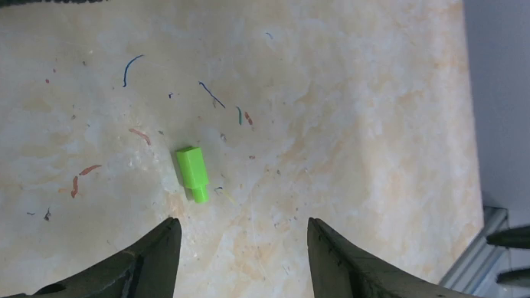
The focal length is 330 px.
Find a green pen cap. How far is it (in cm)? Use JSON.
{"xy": [191, 172], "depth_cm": 20.4}
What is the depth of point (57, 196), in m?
0.173
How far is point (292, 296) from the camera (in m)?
0.281
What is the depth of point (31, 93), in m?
0.162
